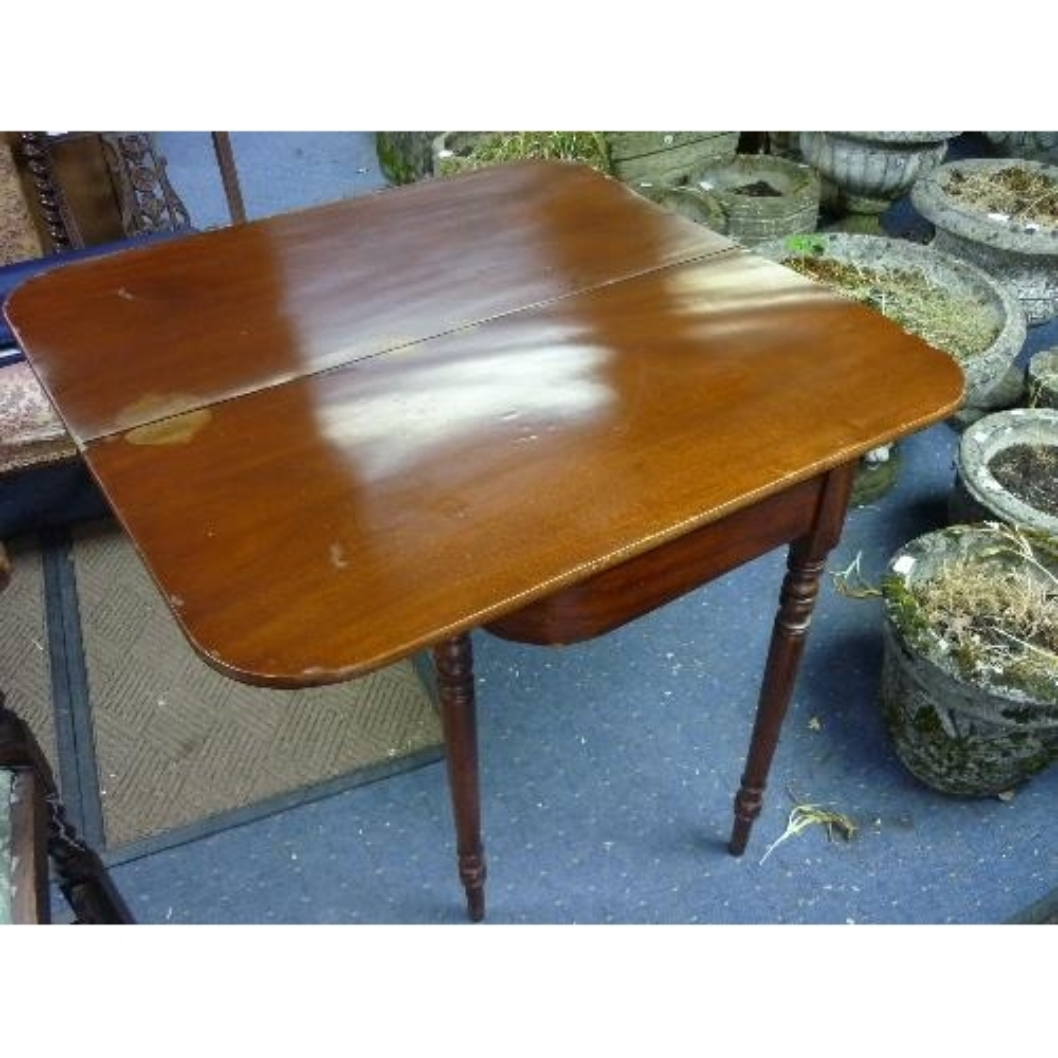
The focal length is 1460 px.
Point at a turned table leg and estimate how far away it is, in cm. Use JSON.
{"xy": [788, 646], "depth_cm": 192.6}
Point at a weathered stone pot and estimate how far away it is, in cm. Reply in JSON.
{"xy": [940, 276], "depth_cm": 284.8}
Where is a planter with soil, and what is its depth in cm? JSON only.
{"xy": [915, 307], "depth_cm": 273.1}
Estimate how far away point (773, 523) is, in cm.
177.9
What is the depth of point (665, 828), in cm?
223.8
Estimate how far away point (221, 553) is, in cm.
162.2
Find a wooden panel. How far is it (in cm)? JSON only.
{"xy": [665, 572], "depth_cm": 172.5}
